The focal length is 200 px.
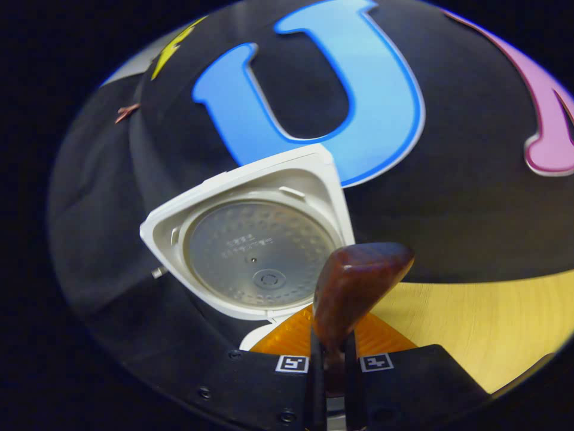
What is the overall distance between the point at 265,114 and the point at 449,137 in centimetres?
20.8

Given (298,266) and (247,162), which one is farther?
(247,162)

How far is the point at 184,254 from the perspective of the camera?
195 mm

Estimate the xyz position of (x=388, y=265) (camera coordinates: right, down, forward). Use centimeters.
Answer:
(3.4, 2.0, 5.8)

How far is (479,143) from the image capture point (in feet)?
0.34

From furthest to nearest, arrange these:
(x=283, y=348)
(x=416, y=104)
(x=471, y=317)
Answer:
(x=471, y=317)
(x=416, y=104)
(x=283, y=348)

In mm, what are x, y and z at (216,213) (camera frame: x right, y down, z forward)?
(-67, -3, 174)

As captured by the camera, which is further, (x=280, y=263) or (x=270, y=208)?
(x=280, y=263)

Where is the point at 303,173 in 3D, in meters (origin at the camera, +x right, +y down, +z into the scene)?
(0.012, -0.038, 0.152)

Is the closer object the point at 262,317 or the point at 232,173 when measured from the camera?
the point at 232,173

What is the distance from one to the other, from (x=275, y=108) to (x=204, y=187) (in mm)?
135

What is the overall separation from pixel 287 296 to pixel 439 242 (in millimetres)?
239

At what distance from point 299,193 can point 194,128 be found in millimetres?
234

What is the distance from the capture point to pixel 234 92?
0.646ft

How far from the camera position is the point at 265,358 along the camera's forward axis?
62 millimetres

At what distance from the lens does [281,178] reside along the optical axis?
0.16 m

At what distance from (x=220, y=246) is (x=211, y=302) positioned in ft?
0.37

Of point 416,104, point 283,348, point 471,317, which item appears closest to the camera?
point 283,348

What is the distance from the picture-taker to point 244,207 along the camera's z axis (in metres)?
0.17

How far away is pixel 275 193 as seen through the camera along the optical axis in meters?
0.16

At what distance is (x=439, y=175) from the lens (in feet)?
0.51

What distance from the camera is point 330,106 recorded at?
0.554ft

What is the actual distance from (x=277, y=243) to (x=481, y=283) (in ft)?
1.56
